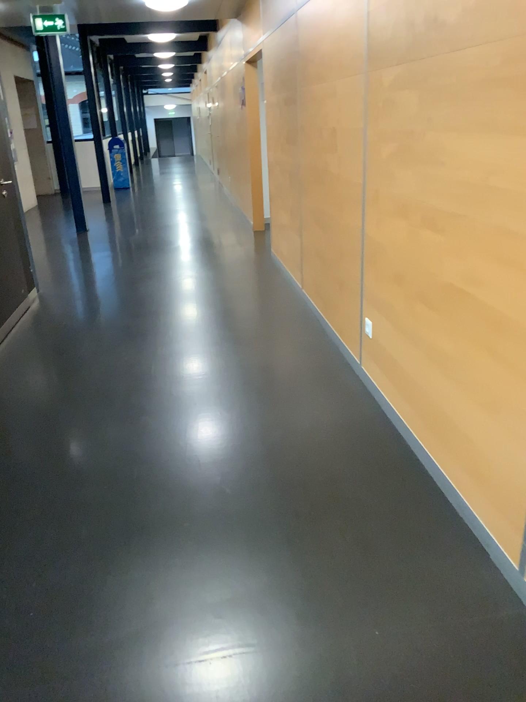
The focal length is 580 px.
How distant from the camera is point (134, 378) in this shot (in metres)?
3.40

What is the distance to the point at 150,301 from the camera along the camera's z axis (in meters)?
4.78

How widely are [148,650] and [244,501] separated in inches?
28.4

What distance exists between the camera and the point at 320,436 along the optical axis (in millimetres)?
2715

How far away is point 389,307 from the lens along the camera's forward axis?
8.91 feet

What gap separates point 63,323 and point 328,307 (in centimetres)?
202

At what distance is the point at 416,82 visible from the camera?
2.15m

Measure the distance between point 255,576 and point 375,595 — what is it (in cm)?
39

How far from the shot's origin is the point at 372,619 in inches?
67.5

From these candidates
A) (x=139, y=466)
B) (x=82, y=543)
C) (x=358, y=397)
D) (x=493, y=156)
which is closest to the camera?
(x=493, y=156)

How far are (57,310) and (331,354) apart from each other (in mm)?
2385

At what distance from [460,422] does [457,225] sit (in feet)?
2.26

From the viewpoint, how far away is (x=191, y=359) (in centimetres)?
363

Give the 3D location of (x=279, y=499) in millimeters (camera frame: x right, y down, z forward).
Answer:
(69, 611, 2283)

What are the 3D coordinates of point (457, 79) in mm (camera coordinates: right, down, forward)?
(620, -835, 1841)

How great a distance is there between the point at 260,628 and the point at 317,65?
3.15 meters

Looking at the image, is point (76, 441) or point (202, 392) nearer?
point (76, 441)

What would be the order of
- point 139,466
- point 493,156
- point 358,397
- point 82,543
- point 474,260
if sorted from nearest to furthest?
point 493,156
point 474,260
point 82,543
point 139,466
point 358,397

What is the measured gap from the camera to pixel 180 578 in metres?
1.91

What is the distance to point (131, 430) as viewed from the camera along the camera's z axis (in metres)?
2.83

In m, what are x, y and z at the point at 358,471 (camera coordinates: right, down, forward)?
(0.40, 0.53, 2.42)

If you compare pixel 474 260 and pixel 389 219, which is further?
pixel 389 219

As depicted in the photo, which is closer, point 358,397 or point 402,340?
point 402,340
